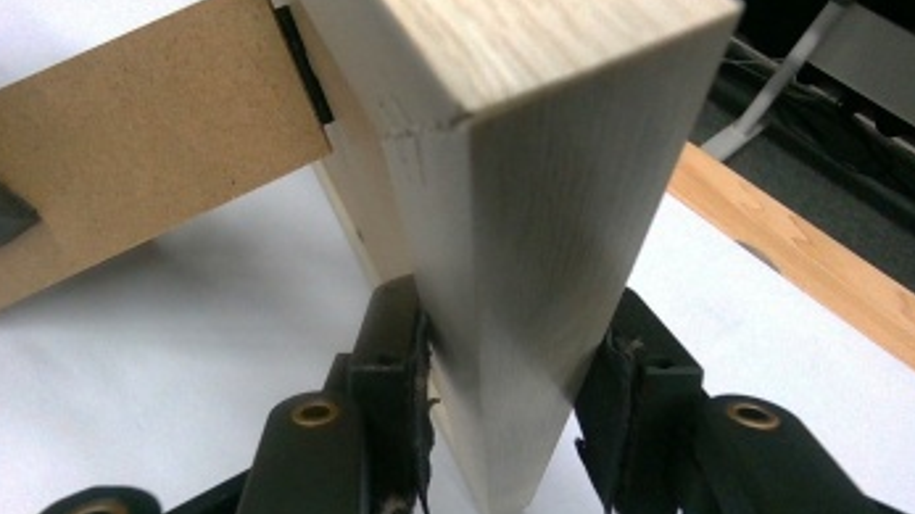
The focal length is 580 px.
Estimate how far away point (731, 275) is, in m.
0.32
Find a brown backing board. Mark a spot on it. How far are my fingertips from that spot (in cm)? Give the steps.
Where the fingertips would meet: pixel (487, 330), depth ≈ 11.2 cm
Brown backing board: pixel (127, 141), depth ≈ 17.2 cm
Forward = object depth − fingertip depth = 17.2 − 11.2 = 6.0 cm
Right of the fingertips ≈ -10.3 cm
Down from the fingertips ≈ -5.4 cm
Total distance = √(forward² + right² + down²) = √(6.0² + (-10.3)² + (-5.4)²) = 13.1 cm
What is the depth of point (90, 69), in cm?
16.2
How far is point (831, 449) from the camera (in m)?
0.26
